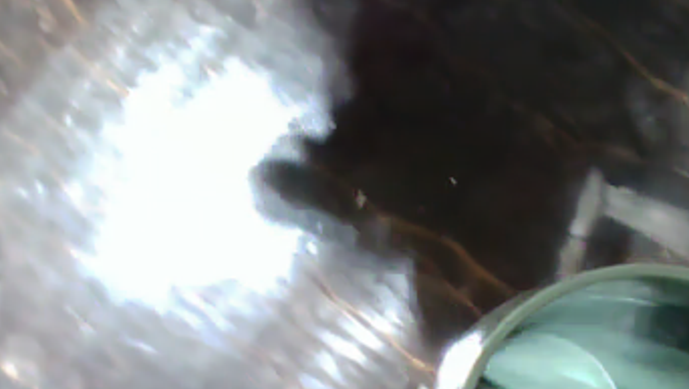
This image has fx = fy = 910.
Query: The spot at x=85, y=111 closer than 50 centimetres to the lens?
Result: yes
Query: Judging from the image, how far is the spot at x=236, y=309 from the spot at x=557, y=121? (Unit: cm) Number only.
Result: 15.0
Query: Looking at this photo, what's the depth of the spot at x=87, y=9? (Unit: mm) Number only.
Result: 351
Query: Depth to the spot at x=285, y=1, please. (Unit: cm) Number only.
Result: 35.7
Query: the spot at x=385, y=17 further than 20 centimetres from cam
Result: yes
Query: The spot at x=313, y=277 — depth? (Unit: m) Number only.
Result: 0.372
